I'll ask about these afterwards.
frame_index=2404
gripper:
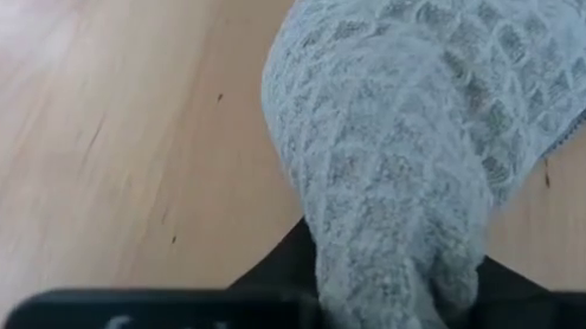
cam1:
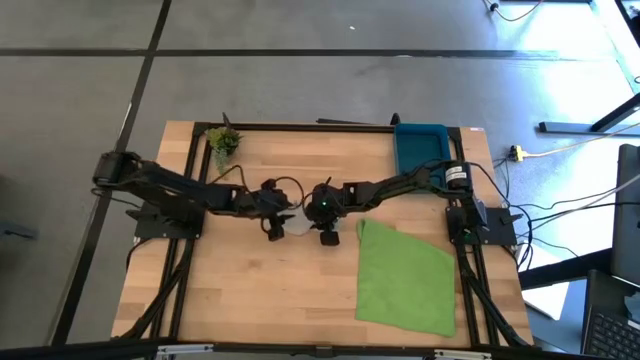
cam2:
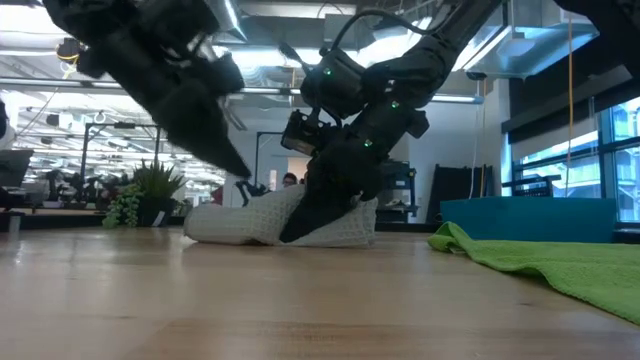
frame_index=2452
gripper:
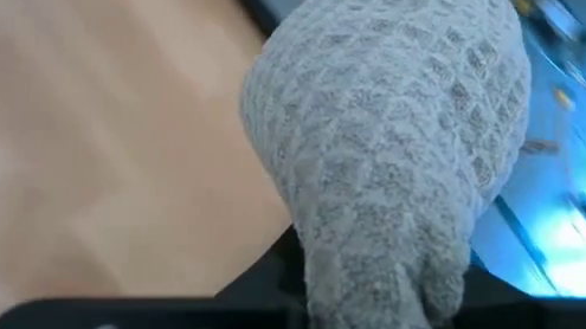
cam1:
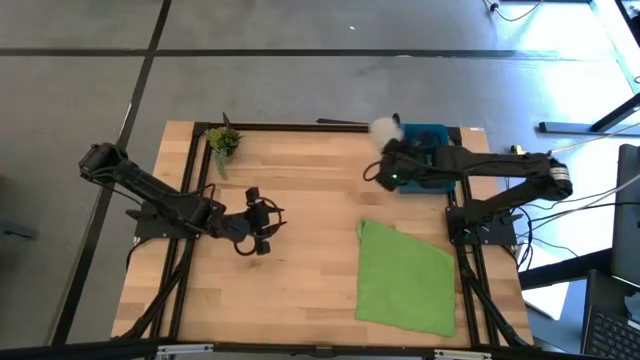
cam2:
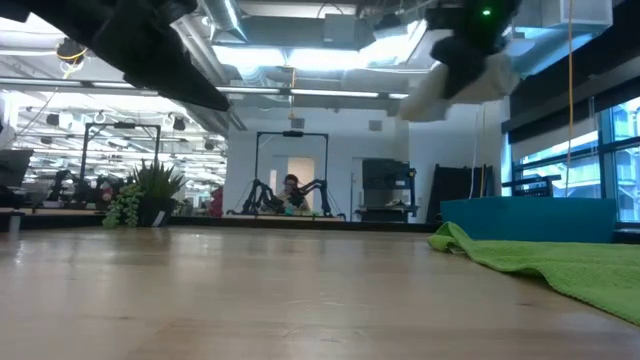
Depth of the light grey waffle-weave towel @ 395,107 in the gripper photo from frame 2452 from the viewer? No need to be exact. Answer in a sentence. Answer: The depth is 7 centimeters.
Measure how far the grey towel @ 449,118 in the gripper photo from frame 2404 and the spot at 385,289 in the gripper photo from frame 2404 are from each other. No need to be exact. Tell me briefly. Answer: Around 4 centimeters, point to point.
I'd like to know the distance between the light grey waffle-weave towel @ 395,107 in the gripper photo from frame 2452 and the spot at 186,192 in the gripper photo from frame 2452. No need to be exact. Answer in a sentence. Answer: They're about 27 centimeters apart.
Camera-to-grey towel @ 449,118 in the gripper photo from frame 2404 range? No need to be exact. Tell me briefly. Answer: Approximately 7 centimeters.
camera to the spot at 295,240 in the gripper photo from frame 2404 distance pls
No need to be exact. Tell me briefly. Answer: Roughly 8 centimeters.
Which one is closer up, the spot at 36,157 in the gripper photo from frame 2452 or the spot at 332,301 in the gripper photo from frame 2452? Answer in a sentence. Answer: The nearer one is the spot at 332,301 in the gripper photo from frame 2452.
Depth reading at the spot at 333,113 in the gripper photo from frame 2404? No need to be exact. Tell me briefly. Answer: About 8 centimeters.
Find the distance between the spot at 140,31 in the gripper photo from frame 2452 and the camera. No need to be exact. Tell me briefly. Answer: Approximately 34 centimeters.
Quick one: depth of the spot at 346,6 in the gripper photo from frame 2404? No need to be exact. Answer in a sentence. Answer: The depth is 9 centimeters.
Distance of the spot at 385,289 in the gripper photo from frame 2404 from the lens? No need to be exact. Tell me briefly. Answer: Close to 6 centimeters.
